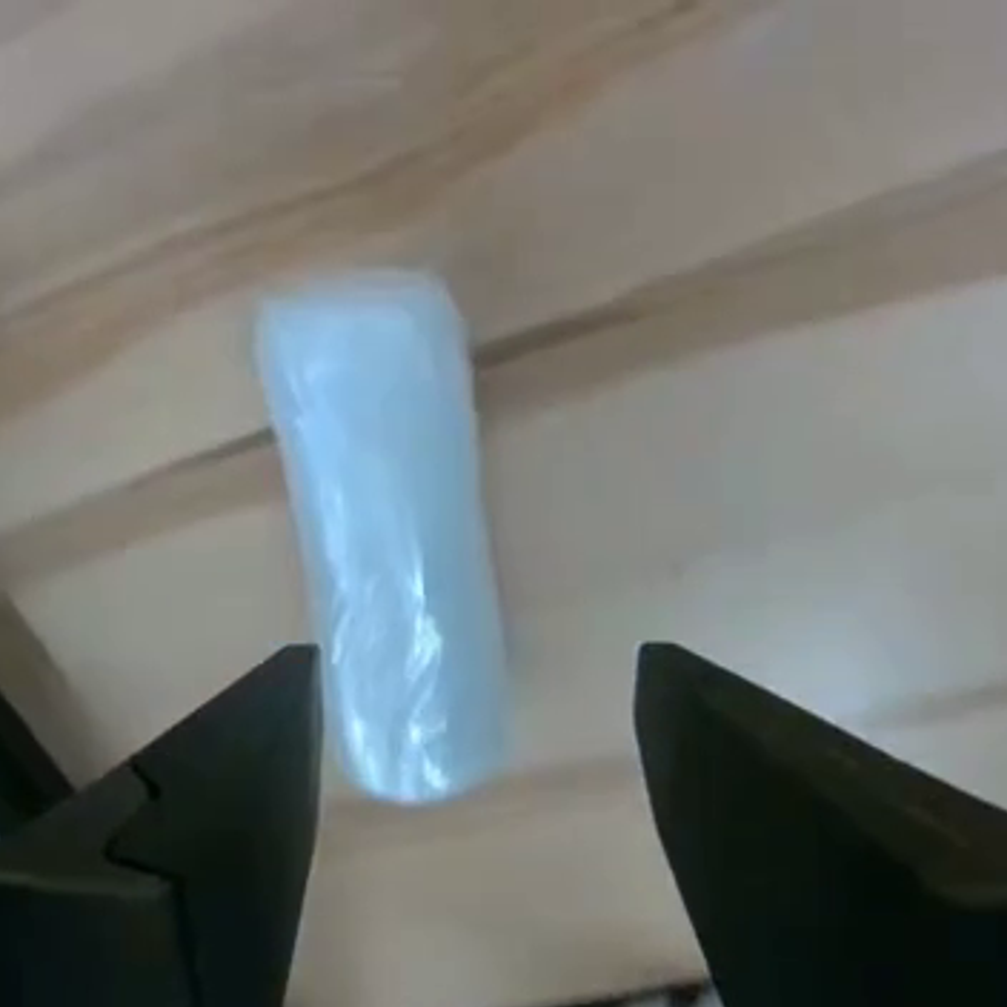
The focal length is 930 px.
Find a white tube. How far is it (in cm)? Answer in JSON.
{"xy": [384, 607], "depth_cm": 11.9}
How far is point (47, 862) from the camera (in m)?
0.058
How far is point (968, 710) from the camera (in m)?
0.154
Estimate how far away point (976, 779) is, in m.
0.161
